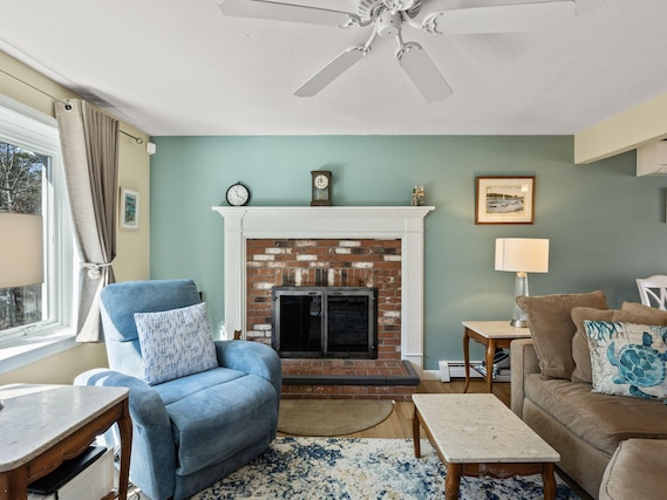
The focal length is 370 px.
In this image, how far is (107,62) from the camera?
2099 mm

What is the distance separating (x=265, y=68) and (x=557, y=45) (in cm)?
156

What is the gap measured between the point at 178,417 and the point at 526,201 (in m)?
3.25

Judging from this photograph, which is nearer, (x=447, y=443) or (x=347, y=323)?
(x=447, y=443)

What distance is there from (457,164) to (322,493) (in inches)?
111

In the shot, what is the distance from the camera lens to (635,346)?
1.92 m

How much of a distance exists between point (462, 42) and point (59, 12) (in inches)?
74.9

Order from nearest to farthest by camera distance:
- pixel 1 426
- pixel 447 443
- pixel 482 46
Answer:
pixel 1 426 → pixel 447 443 → pixel 482 46

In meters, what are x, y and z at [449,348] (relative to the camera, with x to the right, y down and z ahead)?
(1.09, 0.93, 3.44)

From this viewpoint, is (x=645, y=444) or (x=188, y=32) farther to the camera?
(x=188, y=32)

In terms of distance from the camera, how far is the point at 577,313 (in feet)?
7.25

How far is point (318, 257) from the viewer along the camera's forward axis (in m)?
3.48

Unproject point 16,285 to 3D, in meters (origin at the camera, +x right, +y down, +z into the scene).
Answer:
(-1.05, 0.12, 1.24)

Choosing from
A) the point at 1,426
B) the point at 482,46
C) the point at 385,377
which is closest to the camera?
the point at 1,426

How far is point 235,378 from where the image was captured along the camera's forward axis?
216cm

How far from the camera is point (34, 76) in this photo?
221 cm

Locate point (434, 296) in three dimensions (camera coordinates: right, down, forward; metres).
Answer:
(0.95, 0.44, 3.44)

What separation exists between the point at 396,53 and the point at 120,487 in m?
2.24

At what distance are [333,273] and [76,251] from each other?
2005 mm

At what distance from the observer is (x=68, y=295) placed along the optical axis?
104 inches

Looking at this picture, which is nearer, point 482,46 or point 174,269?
point 482,46

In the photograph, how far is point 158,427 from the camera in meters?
1.64

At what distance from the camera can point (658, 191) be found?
338cm
